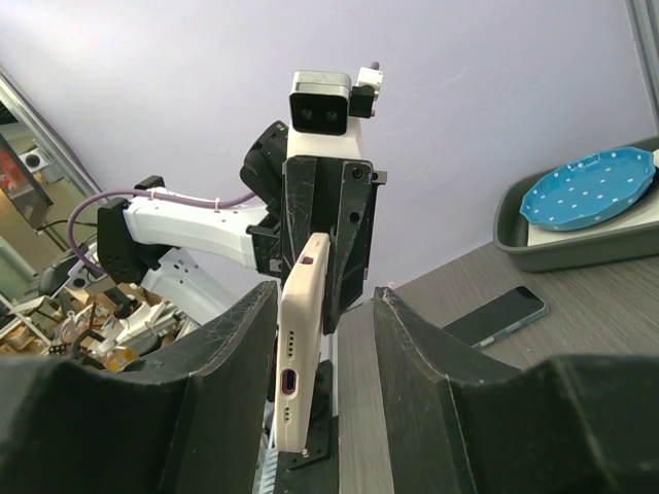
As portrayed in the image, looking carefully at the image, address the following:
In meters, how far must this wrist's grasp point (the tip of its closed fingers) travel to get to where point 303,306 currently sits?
0.009

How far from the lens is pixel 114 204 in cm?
47.3

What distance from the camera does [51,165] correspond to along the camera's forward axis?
775mm

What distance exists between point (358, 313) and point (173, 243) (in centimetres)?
43.6

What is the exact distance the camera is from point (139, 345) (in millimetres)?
1473

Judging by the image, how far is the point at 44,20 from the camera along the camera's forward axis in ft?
2.278

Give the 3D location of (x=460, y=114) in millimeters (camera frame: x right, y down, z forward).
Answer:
(242, -246, 750)

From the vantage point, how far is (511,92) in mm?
731

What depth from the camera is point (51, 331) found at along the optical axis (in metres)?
3.745

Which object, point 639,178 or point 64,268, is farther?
point 64,268

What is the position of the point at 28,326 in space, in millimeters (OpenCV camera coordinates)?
(-2752, 729, 3625)

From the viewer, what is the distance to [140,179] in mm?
813

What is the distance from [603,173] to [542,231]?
0.458 ft

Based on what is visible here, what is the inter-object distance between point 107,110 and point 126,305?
897mm

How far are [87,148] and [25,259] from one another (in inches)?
160.32

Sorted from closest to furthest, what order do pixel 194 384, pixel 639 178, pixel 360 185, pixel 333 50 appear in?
pixel 194 384 → pixel 360 185 → pixel 639 178 → pixel 333 50

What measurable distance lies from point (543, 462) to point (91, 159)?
3.042ft

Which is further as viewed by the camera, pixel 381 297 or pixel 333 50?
pixel 333 50

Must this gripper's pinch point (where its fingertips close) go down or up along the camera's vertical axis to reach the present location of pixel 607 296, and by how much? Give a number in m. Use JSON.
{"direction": "down", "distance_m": 0.048}

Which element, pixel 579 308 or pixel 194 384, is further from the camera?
pixel 579 308

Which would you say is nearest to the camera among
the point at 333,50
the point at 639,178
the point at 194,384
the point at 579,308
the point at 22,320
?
the point at 194,384

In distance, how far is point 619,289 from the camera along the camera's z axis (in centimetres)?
52.2

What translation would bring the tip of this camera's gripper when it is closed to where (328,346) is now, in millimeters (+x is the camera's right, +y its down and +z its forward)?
(-1, 172, 619)

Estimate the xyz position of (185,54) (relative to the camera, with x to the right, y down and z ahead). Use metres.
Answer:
(-0.259, -0.343, 0.713)

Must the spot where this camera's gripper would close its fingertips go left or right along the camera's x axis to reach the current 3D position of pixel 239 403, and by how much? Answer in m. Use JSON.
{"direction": "left", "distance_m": 0.018}

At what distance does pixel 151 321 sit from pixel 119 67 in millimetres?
955

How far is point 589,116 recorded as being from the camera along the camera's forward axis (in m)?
0.746
